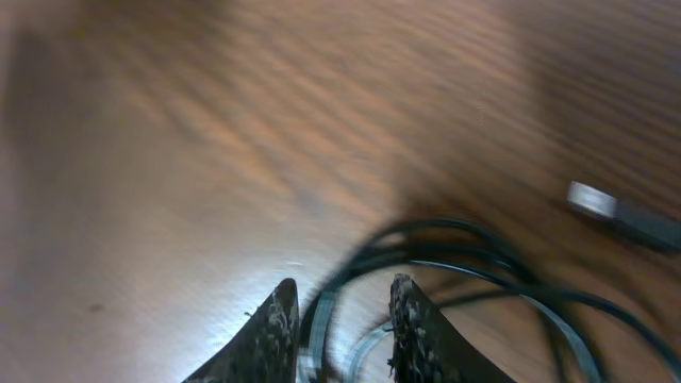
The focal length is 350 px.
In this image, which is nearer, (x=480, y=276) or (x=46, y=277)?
(x=480, y=276)

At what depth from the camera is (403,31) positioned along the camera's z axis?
0.178 meters

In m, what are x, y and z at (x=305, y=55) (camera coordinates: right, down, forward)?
(-0.017, -0.072, 0.186)

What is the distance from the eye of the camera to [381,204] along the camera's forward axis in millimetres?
168

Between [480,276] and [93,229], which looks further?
[93,229]

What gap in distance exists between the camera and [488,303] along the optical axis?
0.153 metres

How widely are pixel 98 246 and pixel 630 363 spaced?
0.263m

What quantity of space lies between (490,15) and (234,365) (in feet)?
0.613

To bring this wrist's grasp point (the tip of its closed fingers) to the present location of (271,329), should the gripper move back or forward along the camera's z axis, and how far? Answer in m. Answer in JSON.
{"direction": "back", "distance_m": 0.021}

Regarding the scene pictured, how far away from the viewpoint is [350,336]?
162 millimetres

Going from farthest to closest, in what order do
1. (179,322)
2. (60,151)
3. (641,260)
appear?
1. (60,151)
2. (179,322)
3. (641,260)

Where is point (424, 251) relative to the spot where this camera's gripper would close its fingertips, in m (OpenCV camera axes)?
(0.041, -0.006, 0.066)

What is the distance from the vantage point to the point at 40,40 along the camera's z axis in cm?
22.2

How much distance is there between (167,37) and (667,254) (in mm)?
274

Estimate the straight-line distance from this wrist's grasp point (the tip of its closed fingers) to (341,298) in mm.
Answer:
72

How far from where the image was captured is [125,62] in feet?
0.680

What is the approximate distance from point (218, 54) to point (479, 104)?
144 millimetres

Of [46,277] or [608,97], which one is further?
[46,277]

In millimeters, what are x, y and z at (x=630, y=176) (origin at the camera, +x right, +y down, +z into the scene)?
(128, -6, 150)

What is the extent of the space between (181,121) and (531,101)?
0.598 ft

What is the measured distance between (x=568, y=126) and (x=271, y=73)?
5.87 inches

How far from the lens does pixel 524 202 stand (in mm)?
156

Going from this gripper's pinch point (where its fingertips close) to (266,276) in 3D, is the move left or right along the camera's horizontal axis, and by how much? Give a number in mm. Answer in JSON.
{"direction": "left", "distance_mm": 35}

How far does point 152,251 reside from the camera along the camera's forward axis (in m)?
0.186

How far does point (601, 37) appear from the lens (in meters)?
0.159

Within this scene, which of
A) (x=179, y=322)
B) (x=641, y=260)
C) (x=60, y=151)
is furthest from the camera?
(x=60, y=151)

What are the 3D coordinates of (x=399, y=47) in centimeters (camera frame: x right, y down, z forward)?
(3.2, -7.3, 17.7)
